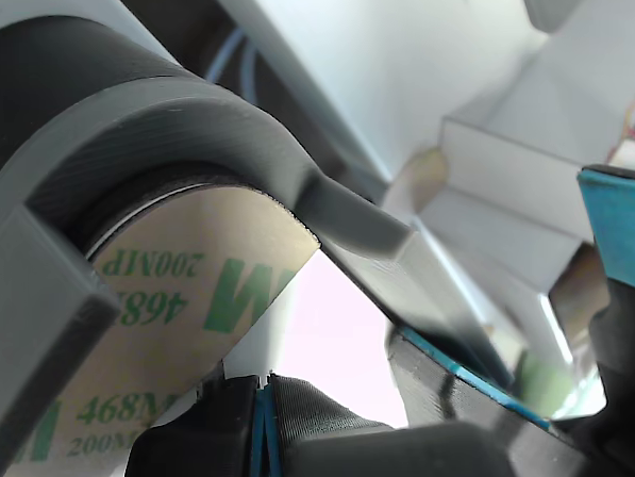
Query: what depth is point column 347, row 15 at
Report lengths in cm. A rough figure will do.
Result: 24 centimeters
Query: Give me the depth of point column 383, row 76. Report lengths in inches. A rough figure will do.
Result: 11 inches
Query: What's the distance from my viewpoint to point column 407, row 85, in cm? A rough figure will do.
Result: 28 centimeters
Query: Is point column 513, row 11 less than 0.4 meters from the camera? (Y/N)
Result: Y
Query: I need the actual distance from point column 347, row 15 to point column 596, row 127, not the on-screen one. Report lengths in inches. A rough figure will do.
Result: 5 inches
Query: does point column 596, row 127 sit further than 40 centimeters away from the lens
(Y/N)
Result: N
